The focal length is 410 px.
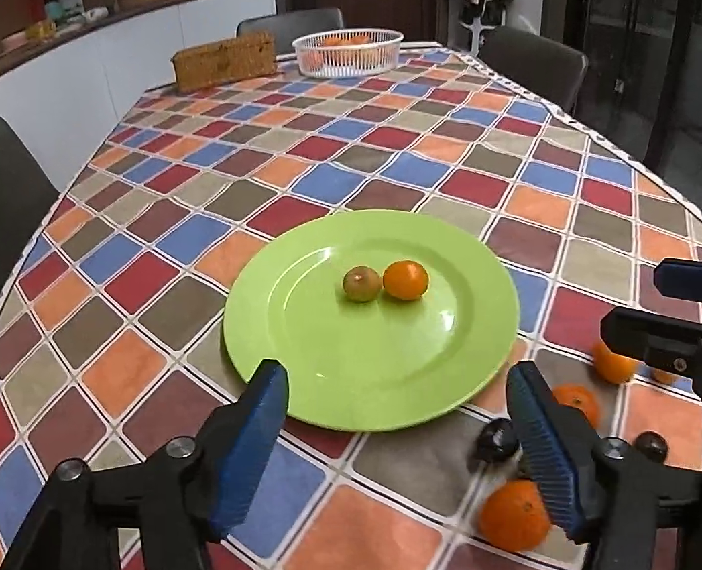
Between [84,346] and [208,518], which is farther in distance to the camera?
[84,346]

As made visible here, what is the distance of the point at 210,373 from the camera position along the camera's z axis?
0.291m

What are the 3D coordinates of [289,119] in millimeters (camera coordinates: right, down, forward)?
(-107, -273, 646)

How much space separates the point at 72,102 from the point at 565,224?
173.7 cm

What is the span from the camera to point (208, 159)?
56.2 centimetres

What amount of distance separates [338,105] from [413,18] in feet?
6.545

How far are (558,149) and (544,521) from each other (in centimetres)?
51.2

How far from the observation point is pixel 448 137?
1.808ft

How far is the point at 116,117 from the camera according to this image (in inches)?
67.64

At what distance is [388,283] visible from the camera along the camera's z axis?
1.024 ft

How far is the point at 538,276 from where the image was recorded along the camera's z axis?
334 millimetres

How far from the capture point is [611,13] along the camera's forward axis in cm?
124.1

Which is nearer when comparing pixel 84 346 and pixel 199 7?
pixel 84 346

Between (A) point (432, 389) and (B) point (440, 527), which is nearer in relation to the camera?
(B) point (440, 527)

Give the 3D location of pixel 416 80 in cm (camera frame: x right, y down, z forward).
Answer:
(12.9, -42.4, 77.5)

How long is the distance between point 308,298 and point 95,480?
0.852 feet

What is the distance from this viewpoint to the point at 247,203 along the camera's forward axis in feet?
1.502

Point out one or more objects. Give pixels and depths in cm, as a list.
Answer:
- green plate [295,330]: 30.8 cm
- woven box [224,62]: 85.3 cm
- greenish-brown fruit [362,284]: 30.8 cm
- white basket [348,58]: 83.5 cm
